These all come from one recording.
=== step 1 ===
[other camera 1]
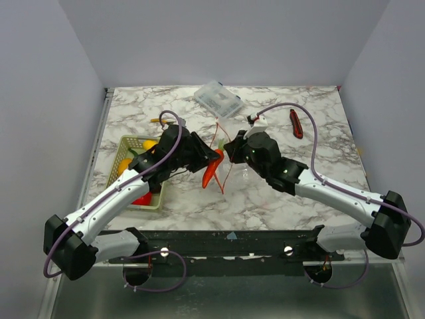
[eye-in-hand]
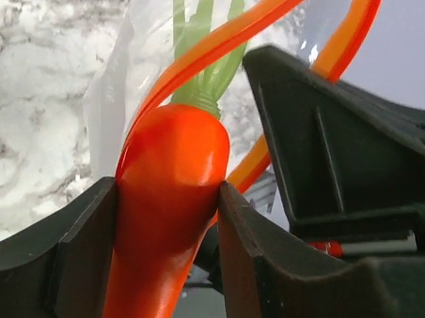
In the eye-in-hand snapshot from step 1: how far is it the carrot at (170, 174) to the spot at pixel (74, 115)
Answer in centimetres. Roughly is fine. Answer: 25 centimetres
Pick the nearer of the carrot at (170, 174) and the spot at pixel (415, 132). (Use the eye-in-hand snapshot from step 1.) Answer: the carrot at (170, 174)
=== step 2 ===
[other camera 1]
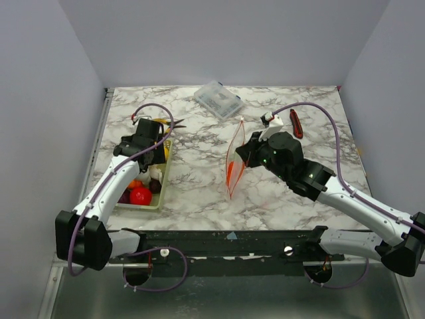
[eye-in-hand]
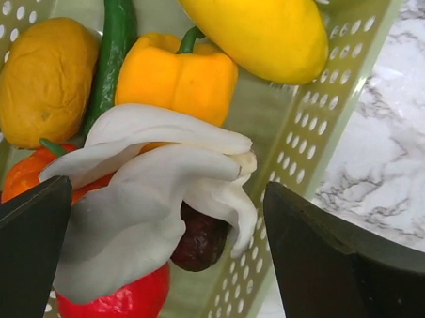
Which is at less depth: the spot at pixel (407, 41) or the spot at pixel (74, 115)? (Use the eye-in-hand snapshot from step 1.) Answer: the spot at pixel (74, 115)
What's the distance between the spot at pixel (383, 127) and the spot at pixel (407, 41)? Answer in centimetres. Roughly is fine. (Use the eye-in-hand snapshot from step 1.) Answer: 60 centimetres
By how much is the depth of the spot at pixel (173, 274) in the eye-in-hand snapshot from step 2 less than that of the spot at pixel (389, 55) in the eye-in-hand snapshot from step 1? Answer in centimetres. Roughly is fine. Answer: 37 centimetres
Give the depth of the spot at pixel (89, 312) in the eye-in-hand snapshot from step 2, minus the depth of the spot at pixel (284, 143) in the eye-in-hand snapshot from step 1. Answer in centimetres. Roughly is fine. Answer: 5 centimetres
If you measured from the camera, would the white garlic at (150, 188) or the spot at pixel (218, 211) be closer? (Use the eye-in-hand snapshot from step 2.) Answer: the white garlic at (150, 188)
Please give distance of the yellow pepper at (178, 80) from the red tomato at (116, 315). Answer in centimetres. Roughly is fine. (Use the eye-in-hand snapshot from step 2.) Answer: 15 centimetres
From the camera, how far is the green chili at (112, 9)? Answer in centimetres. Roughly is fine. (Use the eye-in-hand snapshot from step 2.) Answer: 23 centimetres
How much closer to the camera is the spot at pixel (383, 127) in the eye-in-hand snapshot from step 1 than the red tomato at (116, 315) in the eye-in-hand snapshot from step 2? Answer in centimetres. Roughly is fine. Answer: 7 centimetres
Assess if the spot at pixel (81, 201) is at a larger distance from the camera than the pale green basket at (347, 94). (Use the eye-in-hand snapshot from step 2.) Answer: no
